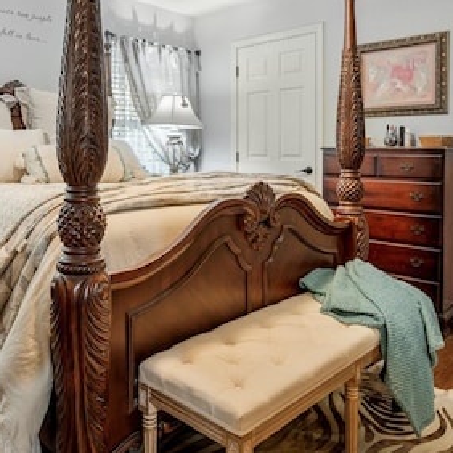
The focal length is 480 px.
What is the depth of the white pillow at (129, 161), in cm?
309.8
